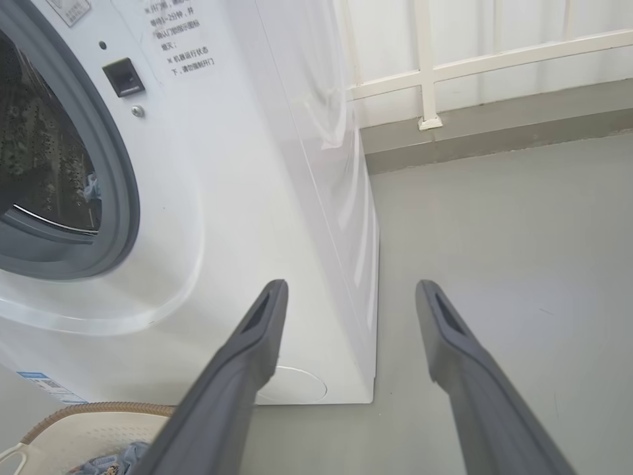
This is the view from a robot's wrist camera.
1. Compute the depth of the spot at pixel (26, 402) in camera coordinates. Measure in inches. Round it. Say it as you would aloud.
twenty-five inches
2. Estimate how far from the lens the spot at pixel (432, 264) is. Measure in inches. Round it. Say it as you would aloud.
twenty-four inches
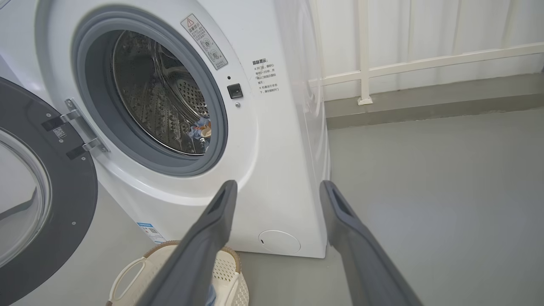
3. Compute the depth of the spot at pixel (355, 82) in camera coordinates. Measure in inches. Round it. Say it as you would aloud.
thirty-nine inches
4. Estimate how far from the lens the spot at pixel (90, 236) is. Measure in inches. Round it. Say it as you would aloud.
thirty-two inches
